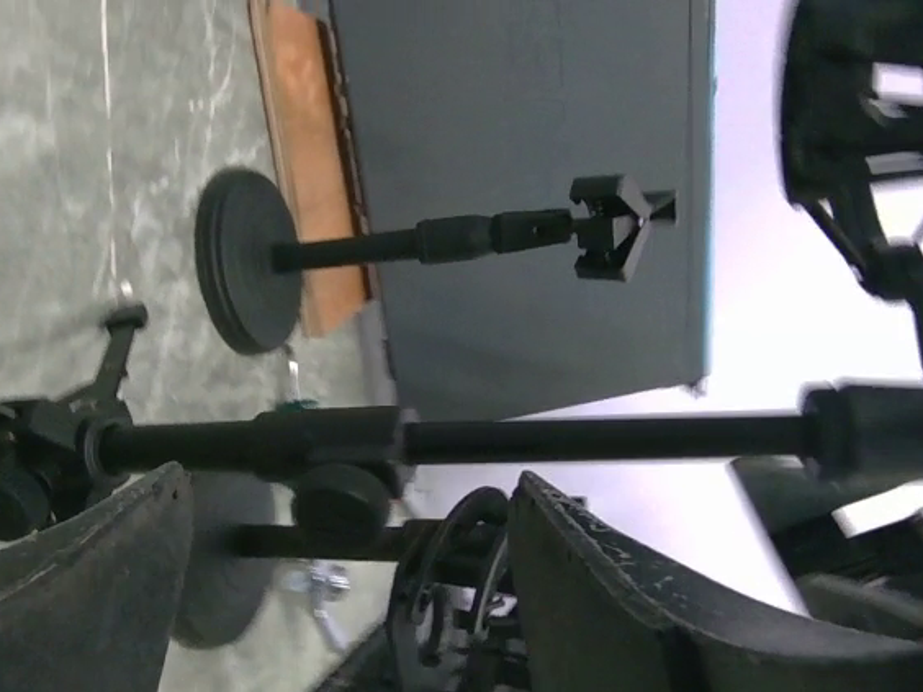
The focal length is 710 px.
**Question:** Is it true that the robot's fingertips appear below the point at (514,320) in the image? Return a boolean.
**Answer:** True

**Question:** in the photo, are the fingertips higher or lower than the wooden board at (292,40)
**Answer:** Lower

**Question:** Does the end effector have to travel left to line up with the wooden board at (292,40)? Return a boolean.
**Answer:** True

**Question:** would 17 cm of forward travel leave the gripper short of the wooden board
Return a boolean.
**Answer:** True

